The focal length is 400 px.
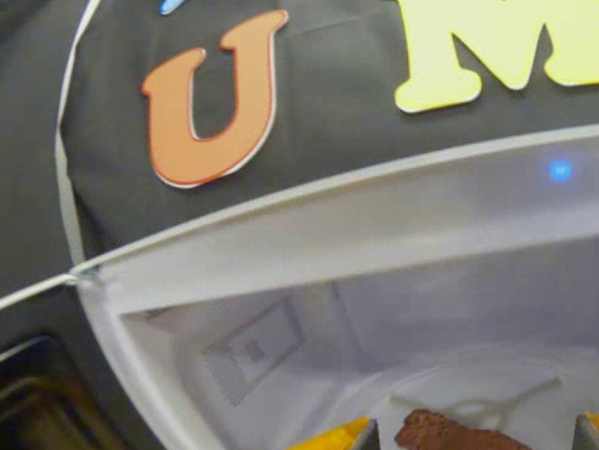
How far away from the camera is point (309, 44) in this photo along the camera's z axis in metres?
0.567

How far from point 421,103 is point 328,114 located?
0.439ft

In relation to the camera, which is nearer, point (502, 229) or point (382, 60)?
point (502, 229)

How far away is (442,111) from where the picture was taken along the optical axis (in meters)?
0.501

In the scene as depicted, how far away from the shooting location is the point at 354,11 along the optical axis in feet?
1.791

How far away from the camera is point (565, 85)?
42.3cm

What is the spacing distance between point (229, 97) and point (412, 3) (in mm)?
333

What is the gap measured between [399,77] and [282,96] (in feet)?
0.582

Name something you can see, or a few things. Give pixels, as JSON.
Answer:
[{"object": "glass turntable", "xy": [580, 399]}]

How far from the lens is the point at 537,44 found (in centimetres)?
43.9

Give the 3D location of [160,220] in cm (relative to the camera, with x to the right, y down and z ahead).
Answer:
(-25.4, -1.6, 66.9)

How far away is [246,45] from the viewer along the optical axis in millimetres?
604

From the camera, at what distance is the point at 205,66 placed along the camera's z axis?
0.634 meters

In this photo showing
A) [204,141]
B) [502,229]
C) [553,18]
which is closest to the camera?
[502,229]

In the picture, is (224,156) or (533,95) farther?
(224,156)

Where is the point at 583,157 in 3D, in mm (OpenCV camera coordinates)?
(76, -25, 86)

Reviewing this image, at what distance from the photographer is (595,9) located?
39.1 centimetres

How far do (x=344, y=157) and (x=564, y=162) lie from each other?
46.5cm
